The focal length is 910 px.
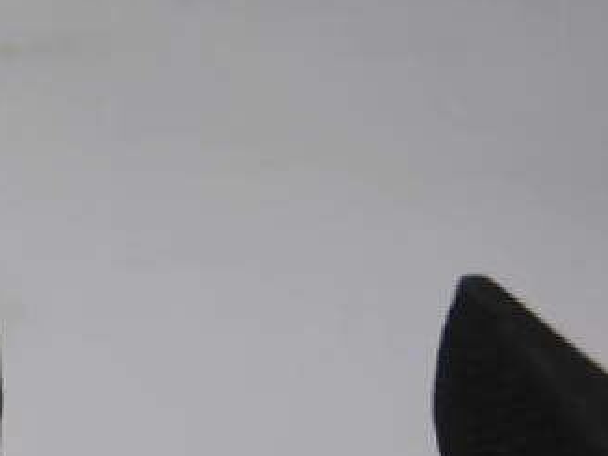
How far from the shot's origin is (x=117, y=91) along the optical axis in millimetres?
411

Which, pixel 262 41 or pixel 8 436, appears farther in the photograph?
pixel 262 41

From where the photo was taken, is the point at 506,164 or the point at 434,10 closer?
the point at 506,164

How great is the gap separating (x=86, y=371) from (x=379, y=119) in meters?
0.179

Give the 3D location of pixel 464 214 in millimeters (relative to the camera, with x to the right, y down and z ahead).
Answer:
(69, -6, 401)

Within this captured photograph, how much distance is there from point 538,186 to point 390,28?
11.1cm

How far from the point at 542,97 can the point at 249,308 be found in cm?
18.8

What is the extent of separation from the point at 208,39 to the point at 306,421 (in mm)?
197

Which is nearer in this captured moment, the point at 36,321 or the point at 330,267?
the point at 36,321

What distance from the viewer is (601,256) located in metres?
0.399

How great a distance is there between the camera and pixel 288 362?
34.9 centimetres

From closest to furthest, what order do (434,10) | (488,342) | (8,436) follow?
1. (488,342)
2. (8,436)
3. (434,10)

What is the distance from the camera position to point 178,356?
34.3 cm

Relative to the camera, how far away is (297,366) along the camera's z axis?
349 mm

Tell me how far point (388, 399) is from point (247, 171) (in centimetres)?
11.5

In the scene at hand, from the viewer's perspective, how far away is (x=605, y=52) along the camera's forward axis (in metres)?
0.471

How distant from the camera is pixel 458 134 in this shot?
426mm

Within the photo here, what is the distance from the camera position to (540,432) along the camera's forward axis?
0.308ft

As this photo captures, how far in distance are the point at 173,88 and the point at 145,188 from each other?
0.059m

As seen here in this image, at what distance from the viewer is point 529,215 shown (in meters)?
0.405

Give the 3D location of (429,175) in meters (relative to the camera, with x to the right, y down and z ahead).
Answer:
(0.055, -0.024, 0.410)

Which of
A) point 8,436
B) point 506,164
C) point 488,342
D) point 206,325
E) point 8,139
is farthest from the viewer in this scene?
point 506,164

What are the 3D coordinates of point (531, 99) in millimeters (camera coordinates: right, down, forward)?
(109, -62, 445)
